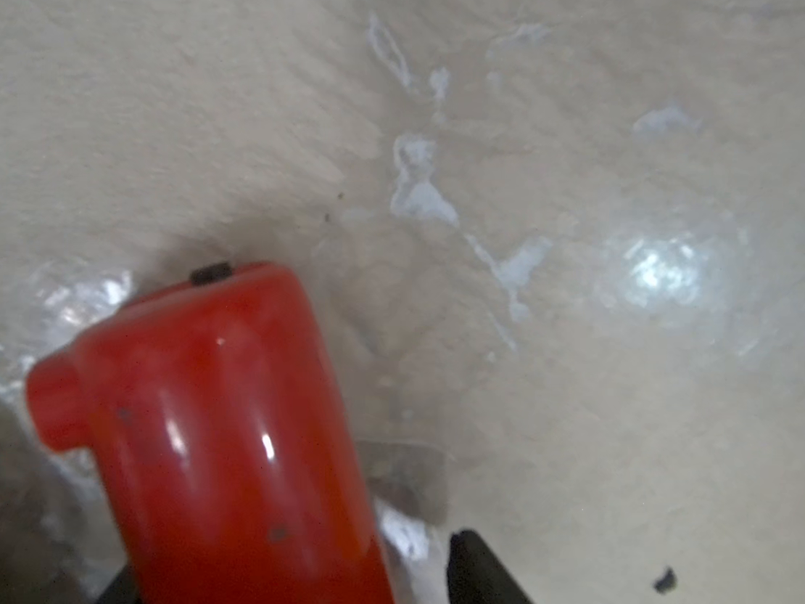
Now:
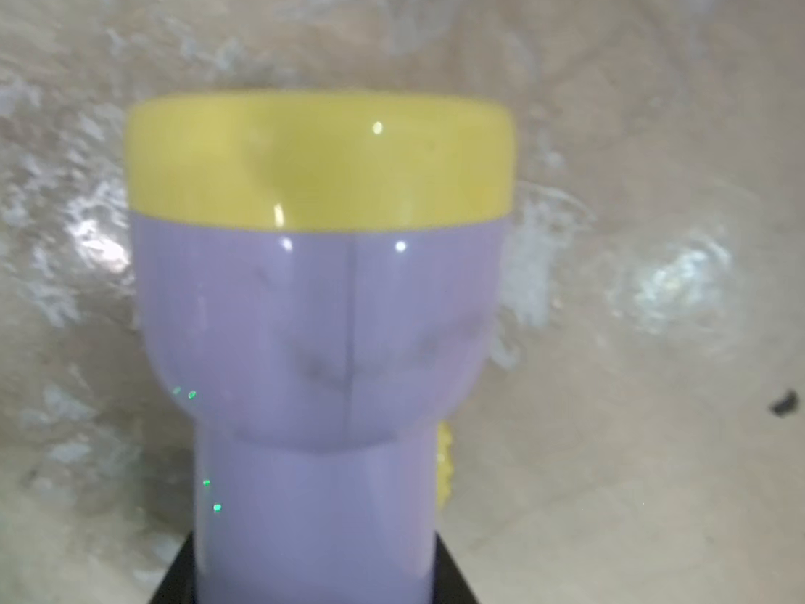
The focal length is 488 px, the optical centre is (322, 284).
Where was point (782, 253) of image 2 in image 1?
[633, 457]
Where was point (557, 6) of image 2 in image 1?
[387, 298]
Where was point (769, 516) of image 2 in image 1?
out of view
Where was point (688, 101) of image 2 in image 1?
[520, 351]
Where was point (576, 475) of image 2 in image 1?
out of view
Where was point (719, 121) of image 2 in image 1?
[551, 362]
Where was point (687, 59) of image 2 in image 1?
[512, 318]
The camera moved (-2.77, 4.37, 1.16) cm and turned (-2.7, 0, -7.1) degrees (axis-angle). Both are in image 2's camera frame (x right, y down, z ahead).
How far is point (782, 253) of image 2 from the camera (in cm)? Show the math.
In image 1: (633, 457)
Lens distortion: small, but non-square pixels can throw off triangulation
Estimated depth ≈ 9.5 cm
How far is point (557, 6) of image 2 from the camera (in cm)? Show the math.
In image 1: (387, 298)
Lens distortion: small, but non-square pixels can throw off triangulation
Estimated depth ≈ 8.2 cm
